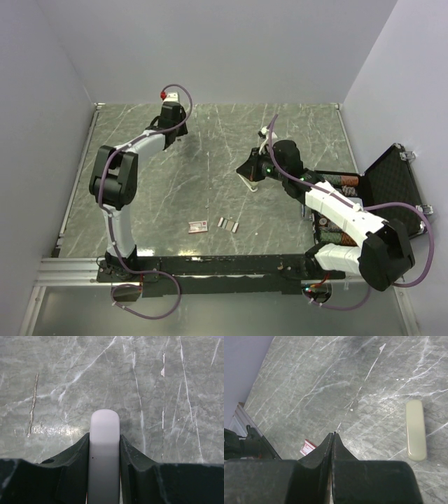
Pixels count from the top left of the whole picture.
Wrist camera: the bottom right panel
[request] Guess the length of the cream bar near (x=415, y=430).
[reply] I'd put the cream bar near (x=415, y=430) at 10.2cm.
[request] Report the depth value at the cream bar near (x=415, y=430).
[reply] That's 22.2cm.
